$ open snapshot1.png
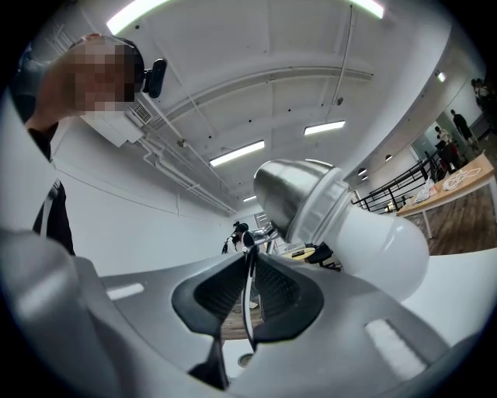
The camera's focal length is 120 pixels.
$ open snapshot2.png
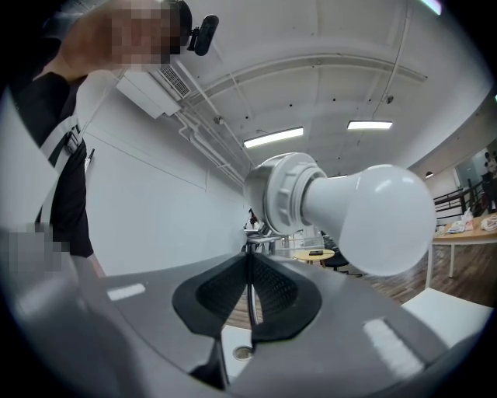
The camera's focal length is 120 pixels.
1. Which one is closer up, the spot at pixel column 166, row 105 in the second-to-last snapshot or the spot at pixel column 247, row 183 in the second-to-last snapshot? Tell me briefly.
The spot at pixel column 166, row 105 in the second-to-last snapshot is the nearer one.
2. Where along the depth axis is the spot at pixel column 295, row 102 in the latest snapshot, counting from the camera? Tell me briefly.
Depth: 2.10 m.
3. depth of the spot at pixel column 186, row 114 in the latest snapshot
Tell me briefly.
About 1.62 m from the camera.
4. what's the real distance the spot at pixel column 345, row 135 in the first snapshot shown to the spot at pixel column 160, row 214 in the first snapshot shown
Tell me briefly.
The distance is about 6.13 m.
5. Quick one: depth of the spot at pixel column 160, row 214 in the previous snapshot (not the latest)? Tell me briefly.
About 2.06 m.
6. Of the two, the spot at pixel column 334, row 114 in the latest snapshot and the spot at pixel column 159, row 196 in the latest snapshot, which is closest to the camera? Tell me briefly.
the spot at pixel column 159, row 196 in the latest snapshot
